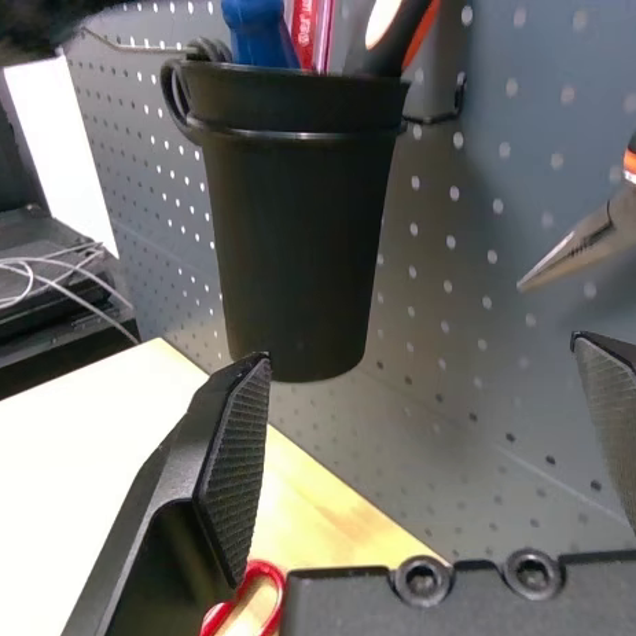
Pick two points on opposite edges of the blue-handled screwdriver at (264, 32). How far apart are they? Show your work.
True span ≈ 2.1 cm
Edges: (231, 40), (287, 28)
Span in the image = √((287 - 231)² + (40 - 28)²) = 57 px
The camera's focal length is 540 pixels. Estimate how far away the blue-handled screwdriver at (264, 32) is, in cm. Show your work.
Distance = focal length × true span / span in the image = 540 × 2.1 / 57 = 19.9 cm
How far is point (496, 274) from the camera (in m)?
0.264
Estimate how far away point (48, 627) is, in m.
0.320
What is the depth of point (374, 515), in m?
0.407
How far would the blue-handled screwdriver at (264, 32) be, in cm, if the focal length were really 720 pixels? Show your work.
Distance = focal length × true span / span in the image = 720 × 2.1 / 57 = 26.5 cm
